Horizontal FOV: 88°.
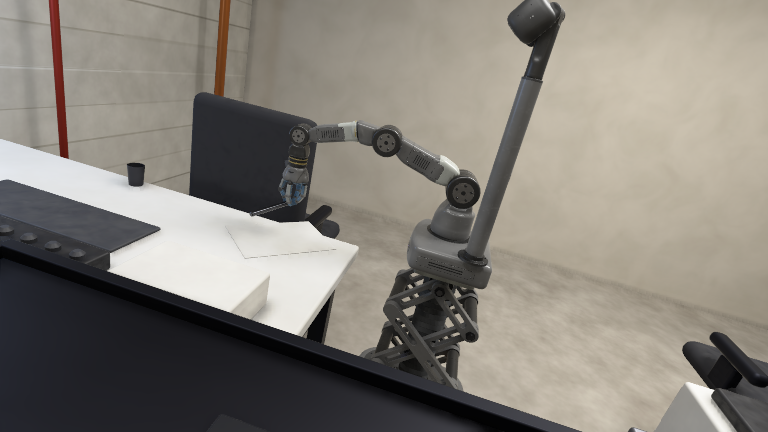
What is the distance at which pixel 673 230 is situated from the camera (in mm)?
3346

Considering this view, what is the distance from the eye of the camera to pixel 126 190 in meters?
1.386

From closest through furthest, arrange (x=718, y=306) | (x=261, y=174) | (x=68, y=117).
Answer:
1. (x=261, y=174)
2. (x=68, y=117)
3. (x=718, y=306)

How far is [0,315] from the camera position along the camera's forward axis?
2.139ft

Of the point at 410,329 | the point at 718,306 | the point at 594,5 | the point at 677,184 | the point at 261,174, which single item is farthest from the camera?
the point at 718,306

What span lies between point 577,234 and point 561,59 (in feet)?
4.878

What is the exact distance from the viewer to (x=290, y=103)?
3.717 meters

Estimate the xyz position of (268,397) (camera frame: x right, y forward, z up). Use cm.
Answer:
(-18.0, 61.8, -28.2)

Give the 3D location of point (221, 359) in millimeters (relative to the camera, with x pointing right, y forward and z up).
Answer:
(-273, 668, -241)

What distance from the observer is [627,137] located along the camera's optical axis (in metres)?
3.205

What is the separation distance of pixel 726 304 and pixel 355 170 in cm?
346.9

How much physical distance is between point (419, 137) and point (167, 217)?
2601mm

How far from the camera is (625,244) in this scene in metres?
3.463

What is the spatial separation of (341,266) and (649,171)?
3109 mm

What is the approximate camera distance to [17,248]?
77.4 centimetres

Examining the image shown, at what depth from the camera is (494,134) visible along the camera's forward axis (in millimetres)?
3415

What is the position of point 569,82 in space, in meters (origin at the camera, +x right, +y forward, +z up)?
(1.482, 3.173, 1.066)

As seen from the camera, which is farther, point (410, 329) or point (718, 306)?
point (718, 306)

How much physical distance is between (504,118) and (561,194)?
83.0cm

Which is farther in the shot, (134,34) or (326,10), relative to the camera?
(326,10)

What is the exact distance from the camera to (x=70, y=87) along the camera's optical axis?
7.033ft

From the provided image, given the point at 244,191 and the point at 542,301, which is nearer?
the point at 244,191

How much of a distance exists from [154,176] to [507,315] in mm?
2730
